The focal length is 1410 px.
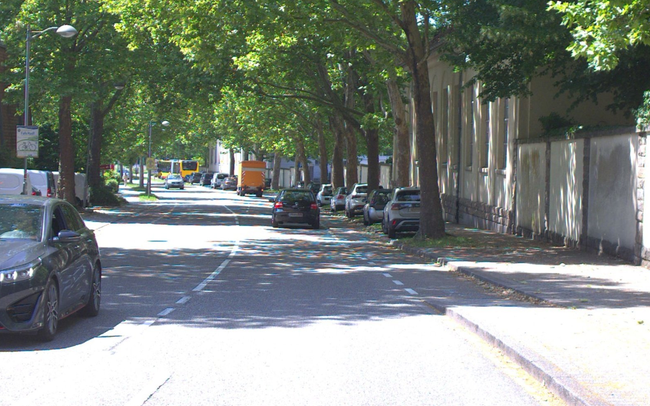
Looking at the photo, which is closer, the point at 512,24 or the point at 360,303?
the point at 360,303

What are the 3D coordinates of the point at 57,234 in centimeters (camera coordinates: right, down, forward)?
(-299, 35, 1576)

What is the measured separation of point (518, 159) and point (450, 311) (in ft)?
92.3

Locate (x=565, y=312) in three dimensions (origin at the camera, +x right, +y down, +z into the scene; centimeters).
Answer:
(292, 132, 1722)

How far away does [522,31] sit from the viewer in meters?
28.6

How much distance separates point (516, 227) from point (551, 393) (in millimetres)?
34584

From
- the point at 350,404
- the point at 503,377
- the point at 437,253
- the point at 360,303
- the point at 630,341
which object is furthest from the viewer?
the point at 437,253

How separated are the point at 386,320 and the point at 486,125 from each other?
118 ft

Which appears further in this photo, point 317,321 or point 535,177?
point 535,177

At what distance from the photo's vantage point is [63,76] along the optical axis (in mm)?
55545

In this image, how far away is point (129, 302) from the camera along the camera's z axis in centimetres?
1870

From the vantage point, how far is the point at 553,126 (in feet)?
124

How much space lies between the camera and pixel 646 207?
1088 inches

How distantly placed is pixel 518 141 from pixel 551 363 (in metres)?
33.9

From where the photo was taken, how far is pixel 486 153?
2059 inches

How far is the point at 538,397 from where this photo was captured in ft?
34.9

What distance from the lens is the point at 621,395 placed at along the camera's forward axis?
10043 mm

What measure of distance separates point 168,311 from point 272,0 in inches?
731

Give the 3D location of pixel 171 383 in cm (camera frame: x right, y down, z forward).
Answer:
(-122, 142, 1122)

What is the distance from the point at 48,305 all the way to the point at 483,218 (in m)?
39.3

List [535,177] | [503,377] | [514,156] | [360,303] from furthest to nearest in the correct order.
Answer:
1. [514,156]
2. [535,177]
3. [360,303]
4. [503,377]

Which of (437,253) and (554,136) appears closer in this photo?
(437,253)

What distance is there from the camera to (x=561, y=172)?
3746cm
